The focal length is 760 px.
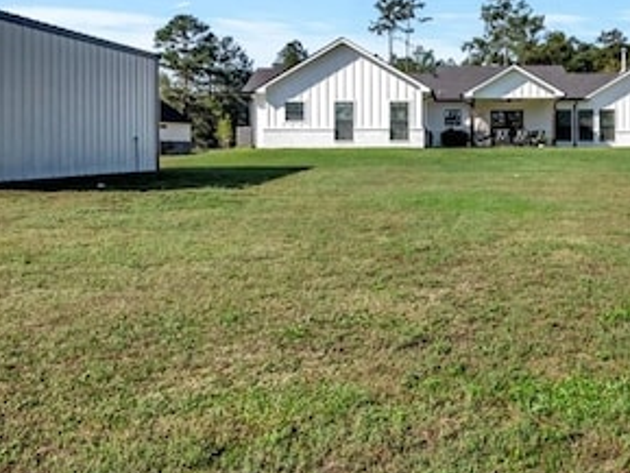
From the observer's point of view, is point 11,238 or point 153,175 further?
point 153,175

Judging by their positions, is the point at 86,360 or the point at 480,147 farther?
the point at 480,147

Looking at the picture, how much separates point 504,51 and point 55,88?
59988 mm

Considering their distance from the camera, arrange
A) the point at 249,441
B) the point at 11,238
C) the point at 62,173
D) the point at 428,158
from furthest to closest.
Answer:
the point at 428,158, the point at 62,173, the point at 11,238, the point at 249,441

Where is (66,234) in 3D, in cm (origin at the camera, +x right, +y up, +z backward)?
(-245, 6, -827)

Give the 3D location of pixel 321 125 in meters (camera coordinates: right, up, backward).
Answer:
(0.37, 5.09, -34.73)

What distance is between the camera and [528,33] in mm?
68456

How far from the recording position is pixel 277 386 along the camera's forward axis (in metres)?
3.74

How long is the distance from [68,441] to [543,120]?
119 feet

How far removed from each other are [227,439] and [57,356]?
146 centimetres

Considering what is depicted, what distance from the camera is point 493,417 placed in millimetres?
3260

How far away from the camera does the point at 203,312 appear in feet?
16.5

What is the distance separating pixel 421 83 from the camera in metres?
34.9

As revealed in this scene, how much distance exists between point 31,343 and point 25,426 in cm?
115

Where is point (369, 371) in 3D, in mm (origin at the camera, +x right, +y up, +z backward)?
(285, -659, -3873)

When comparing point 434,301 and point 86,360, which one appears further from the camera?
point 434,301

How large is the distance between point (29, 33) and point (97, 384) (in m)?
12.1

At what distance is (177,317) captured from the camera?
16.2ft

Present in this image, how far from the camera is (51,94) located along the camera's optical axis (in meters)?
15.3

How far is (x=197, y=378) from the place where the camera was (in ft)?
12.9

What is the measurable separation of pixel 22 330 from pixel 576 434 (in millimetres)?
3215

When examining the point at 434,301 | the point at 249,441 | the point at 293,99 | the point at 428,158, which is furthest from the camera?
the point at 293,99

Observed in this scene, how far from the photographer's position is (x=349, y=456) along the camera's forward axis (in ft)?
9.94
